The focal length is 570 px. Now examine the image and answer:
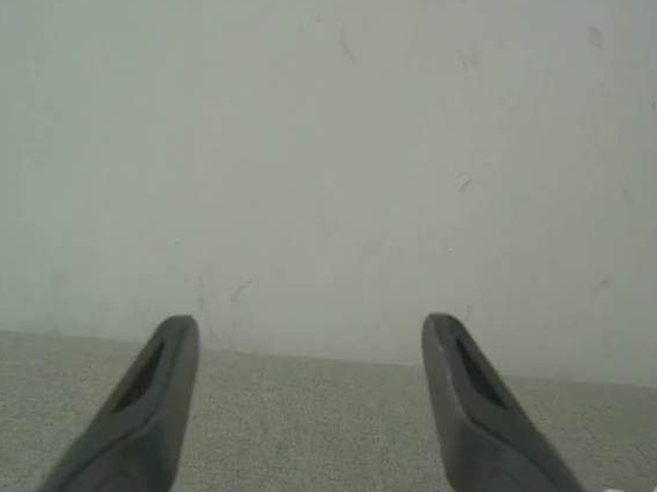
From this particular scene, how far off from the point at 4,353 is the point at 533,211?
1.437 ft

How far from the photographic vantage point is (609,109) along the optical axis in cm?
48.2

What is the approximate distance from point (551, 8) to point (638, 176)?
16.6cm

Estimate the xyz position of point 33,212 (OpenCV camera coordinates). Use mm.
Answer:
(-273, -31, 528)

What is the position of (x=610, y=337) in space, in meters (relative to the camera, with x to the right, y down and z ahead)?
(0.275, 0.090, 0.556)

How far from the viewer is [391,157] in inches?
19.78

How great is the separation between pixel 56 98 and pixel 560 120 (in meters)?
0.43

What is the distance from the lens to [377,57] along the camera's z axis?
0.47 meters

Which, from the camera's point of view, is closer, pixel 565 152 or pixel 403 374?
pixel 403 374

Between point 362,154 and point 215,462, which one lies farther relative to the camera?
point 362,154

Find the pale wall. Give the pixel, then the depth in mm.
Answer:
(334, 79), 482 mm

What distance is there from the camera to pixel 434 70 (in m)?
0.48

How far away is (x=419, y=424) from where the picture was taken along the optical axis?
32.9cm

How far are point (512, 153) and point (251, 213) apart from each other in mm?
238

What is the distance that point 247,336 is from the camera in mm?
570

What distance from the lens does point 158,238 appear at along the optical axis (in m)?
0.54

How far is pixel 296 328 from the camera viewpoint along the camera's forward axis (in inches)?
22.26

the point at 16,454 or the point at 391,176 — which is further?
the point at 391,176
